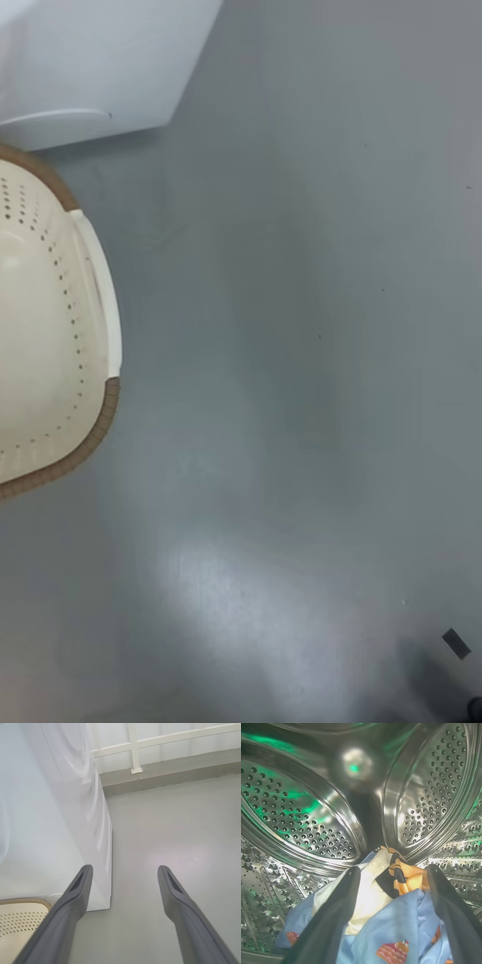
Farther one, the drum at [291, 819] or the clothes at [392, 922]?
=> It's the drum.
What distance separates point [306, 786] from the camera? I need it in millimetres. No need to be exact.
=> The camera is 358 mm from point [306, 786].
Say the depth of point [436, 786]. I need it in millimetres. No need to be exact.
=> That's 337 mm.
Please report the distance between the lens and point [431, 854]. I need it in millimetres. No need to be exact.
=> It's roughly 379 mm from the lens.
